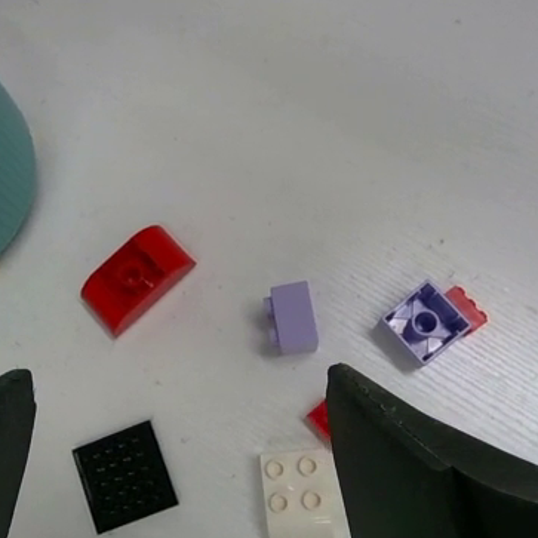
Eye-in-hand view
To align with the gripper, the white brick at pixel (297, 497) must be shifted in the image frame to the left.
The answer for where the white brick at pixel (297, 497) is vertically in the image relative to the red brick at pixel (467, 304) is down.
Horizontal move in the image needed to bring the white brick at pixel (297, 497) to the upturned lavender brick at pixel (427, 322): right.
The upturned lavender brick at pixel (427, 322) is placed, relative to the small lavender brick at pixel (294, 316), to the right in this shot.
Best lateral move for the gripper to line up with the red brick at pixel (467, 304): right.
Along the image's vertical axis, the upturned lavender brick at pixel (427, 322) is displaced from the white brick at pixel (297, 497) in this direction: up.
